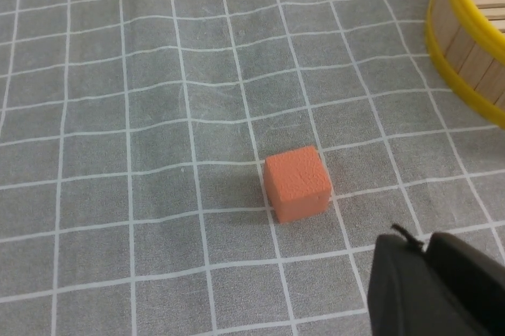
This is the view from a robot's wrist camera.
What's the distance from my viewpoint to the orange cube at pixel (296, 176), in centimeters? I'd estimate 32 cm.
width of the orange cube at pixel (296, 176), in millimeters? Best guess: 42 mm.
